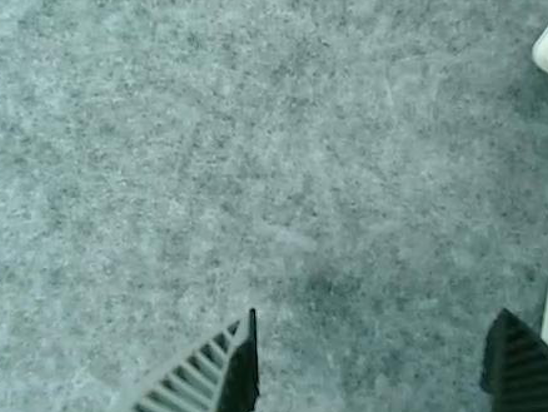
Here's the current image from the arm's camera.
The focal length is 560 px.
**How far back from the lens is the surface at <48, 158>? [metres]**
Close to 0.163m.

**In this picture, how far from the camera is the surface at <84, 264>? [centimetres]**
Roughly 15.7cm from the viewpoint.

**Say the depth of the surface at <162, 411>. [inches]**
3.6in, roughly.

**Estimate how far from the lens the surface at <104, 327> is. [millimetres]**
Estimated at 154mm.

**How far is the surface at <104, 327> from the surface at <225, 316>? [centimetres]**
3.2cm or so.

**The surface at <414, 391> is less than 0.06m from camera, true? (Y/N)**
N

